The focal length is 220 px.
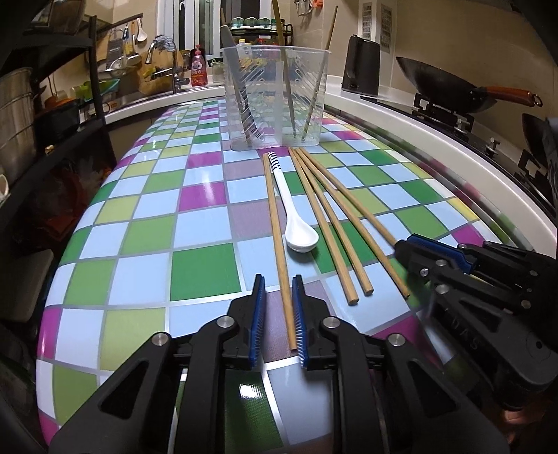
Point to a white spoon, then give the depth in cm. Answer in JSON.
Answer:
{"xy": [300, 237], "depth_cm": 14.6}

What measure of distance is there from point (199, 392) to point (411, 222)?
0.21 meters

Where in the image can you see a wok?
[446, 87]

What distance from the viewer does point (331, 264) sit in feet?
0.48

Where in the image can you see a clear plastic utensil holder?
[275,101]

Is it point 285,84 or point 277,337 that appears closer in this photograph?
point 277,337

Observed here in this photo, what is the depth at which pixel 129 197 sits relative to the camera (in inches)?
7.86

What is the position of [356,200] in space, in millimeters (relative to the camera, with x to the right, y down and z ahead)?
(76, -26, 198)

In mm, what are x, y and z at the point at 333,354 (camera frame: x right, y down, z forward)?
(19, 45, 65)

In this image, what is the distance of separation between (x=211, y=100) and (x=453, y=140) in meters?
0.74

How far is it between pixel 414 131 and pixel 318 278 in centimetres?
34.4

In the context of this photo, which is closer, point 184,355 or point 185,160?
point 184,355

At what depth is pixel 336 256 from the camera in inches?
5.67

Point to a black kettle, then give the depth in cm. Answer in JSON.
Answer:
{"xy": [361, 66], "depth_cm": 58.8}

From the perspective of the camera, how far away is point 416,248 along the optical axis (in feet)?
0.41

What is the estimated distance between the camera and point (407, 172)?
25.7cm

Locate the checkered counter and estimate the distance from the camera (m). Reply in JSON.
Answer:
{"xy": [202, 269], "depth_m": 0.139}

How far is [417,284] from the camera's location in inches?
5.11

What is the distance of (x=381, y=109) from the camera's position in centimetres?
39.5

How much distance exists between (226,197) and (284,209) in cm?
5.9

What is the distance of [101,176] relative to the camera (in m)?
0.69
